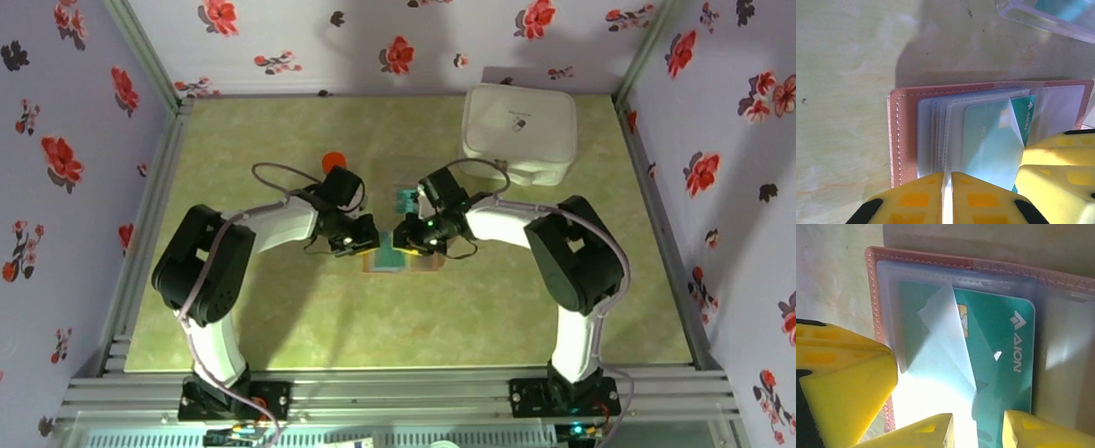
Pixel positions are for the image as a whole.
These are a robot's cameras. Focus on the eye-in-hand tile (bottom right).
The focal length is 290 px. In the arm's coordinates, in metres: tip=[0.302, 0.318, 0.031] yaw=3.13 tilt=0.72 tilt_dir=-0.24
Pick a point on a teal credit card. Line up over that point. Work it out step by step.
Teal credit card: pixel (1006, 341)
Going straight down, the gripper lands at: (996, 412)
Gap right in the picture ≈ 0.004 m
Gap up in the picture ≈ 0.027 m
Picture right, in the arm's axes = (cos(yaw), sin(yaw)) = (cos(3.13), sin(3.13)) = (-1.000, 0.012)
Picture up, in the arm's axes = (-sin(yaw), cos(yaw)) = (-0.012, -1.000)
Move = gap right × picture right + gap up × picture up = 0.004 × (-1.000, 0.012) + 0.027 × (-0.012, -1.000) = (-0.004, -0.027) m
New position = tip + move = (0.302, 0.318) + (-0.004, -0.027) = (0.298, 0.291) m
Length of the move = √((-0.004)² + (-0.027)²) = 0.027 m
Lined up before moving (within 0.02 m)? 0.027 ≥ 0.02, so no
